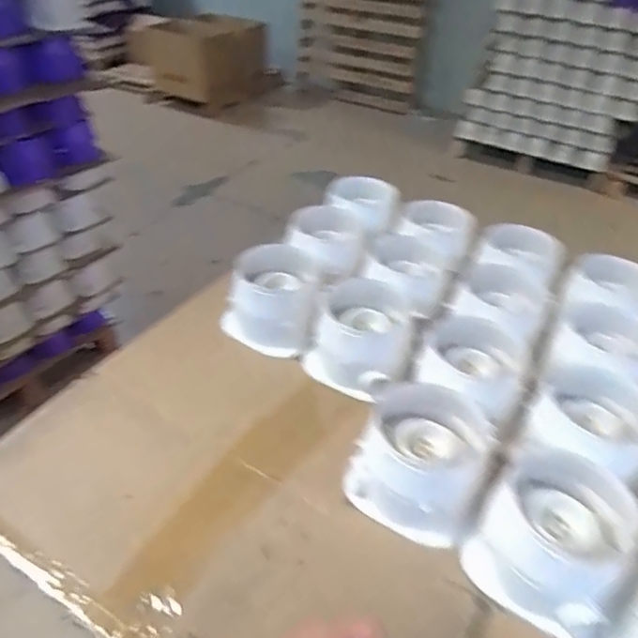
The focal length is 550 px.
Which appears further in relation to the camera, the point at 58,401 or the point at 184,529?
the point at 58,401

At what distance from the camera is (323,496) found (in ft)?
1.931

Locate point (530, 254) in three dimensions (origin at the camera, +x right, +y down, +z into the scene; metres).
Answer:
(0.329, -0.100, 0.849)

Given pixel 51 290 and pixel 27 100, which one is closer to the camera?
pixel 27 100

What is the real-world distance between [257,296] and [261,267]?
0.311 feet

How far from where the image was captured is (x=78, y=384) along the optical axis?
0.687m

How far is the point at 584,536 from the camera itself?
49.8 cm

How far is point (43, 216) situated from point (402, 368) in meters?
1.234

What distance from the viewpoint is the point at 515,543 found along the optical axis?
20.03 inches

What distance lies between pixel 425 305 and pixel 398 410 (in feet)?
0.720

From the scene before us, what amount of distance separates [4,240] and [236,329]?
40.66 inches

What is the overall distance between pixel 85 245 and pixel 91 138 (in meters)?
0.371

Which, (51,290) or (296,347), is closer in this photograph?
(296,347)

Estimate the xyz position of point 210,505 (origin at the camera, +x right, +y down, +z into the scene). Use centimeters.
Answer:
(-11.2, 19.3, 56.5)

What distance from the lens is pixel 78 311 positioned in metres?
1.811

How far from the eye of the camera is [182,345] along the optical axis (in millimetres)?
723

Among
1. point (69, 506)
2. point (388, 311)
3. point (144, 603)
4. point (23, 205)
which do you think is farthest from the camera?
point (23, 205)

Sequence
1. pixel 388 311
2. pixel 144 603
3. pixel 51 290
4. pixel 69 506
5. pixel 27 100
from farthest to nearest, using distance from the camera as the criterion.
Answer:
pixel 51 290, pixel 27 100, pixel 388 311, pixel 69 506, pixel 144 603

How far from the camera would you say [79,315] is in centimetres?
182.1

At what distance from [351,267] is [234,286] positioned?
18.7cm

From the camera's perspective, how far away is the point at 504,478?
536mm

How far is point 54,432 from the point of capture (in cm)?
64.7

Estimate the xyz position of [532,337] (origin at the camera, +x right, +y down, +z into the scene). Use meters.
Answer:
(0.296, 0.025, 0.756)
